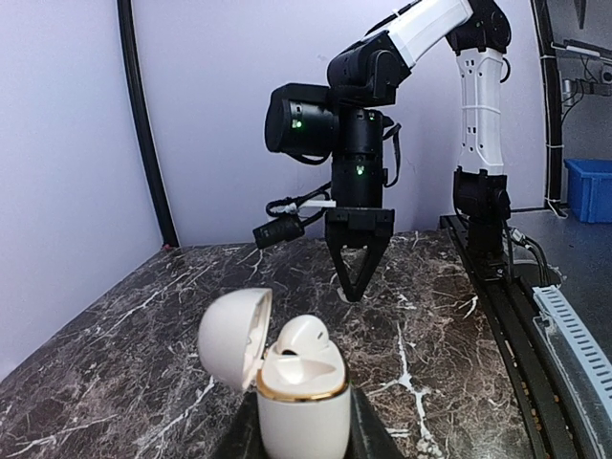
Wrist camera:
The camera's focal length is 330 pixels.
nearer the camera, point x=79, y=369 or point x=226, y=399: Point x=226, y=399.
d(point x=422, y=289, point x=344, y=403): 43.3 centimeters.
closest to lens, point x=422, y=289 or point x=97, y=18: Point x=422, y=289.
estimated depth of point x=235, y=78: 71.5 centimeters.
camera range to point x=316, y=129: 30.1 centimeters.
